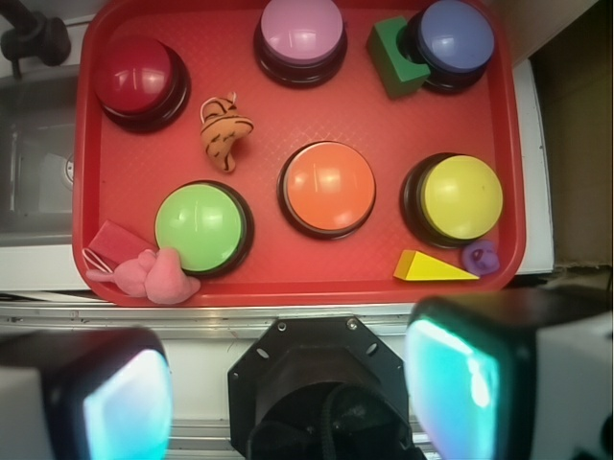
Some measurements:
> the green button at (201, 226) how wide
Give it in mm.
Around 71 millimetres across.
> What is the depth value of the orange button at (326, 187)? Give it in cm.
It's 25.7 centimetres away.
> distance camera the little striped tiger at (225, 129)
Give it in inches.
Roughly 9.7 inches from the viewpoint.
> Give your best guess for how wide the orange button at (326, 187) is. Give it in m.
Roughly 0.079 metres.
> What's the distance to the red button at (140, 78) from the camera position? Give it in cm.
I'd estimate 25.8 centimetres.
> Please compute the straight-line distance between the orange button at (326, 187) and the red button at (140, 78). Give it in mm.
Approximately 182 millimetres.
